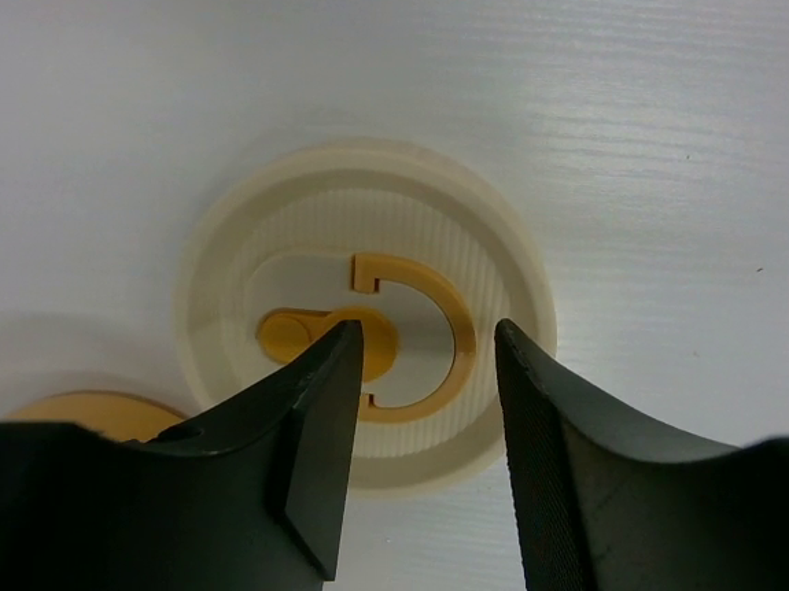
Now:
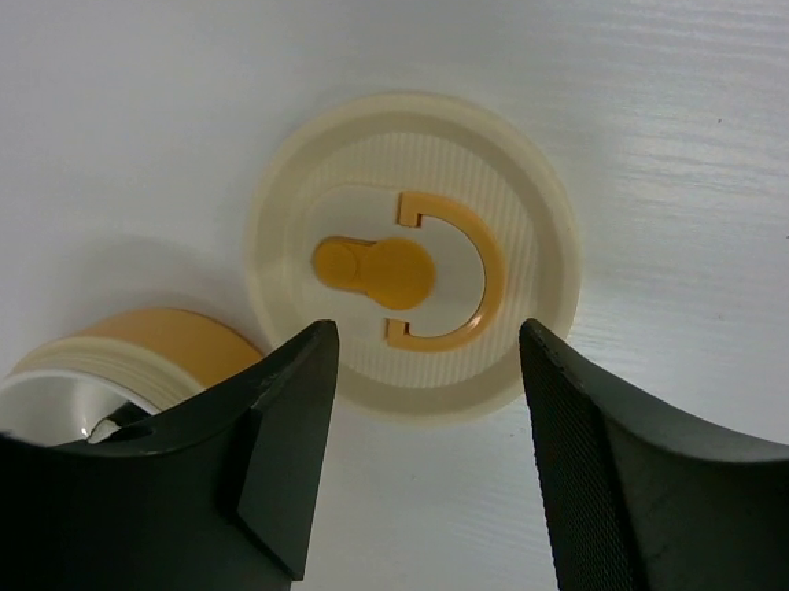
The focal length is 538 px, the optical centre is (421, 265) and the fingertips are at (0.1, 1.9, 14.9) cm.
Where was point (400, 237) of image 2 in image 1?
[356, 306]
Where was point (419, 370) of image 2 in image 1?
[388, 441]
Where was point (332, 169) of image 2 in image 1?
[272, 233]
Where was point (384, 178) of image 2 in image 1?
[333, 241]
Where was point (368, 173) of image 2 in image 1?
[314, 236]
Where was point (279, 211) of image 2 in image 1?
[212, 283]
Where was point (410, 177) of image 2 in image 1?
[364, 238]
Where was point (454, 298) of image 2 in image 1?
[422, 365]
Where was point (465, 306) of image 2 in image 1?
[434, 373]
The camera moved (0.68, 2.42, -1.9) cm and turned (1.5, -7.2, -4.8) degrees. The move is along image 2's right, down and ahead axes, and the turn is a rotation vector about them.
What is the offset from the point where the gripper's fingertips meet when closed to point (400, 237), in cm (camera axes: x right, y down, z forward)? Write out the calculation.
In image 1: (356, 306)
Lens distortion: small
Corrected for the turn = (356, 306) rotated by (-1.5, 7.2, 4.8) degrees = (420, 317)
Disparity in y = 317 - 237 = 80 px
Pixels from centre = 317 - 265 = 52 px
Depth = (focal length × move down - pixels from centre × move ahead) / disparity = (538 × 2.42 - 52 × (-1.9)) / 80 = (1301.96 - (-98.8)) / 80 = 1400.76 / 80 = 17.5 cm
Right of the camera = (x - centre x) × depth / focal length = (400 - 421) × 17.5 / 538 = -0.7 cm
Down from the camera = (y - centre y) × depth / focal length = (237 - 265) × 17.5 / 538 = -0.9 cm
Offset = (right, down, depth) - fingertips = (-0.7, -0.9, 17.5) - (0.1, 1.9, 14.9) = (-0.8, -2.8, 2.6) cm
Between the fingers? no
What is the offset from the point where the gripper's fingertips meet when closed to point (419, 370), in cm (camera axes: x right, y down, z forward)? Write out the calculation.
In image 1: (388, 441)
Lens distortion: small
Corrected for the turn = (388, 441) rotated by (-1.5, 7.2, 4.8) degrees = (440, 456)
Disparity in y = 456 - 370 = 86 px
Pixels from centre = 456 - 265 = 191 px
Depth = (focal length × move down - pixels from centre × move ahead) / disparity = (538 × 2.42 - 191 × (-1.9)) / 86 = (1301.96 - (-362.9)) / 86 = 1664.86 / 86 = 19.4 cm
Right of the camera = (x - centre x) × depth / focal length = (419 - 421) × 19.4 / 538 = -0.1 cm
Down from the camera = (y - centre y) × depth / focal length = (370 - 265) × 19.4 / 538 = 3.8 cm
Offset = (right, down, depth) - fingertips = (-0.1, 3.8, 19.4) - (0.1, 1.9, 14.9) = (-0.2, 1.9, 4.5) cm
Between the fingers? no
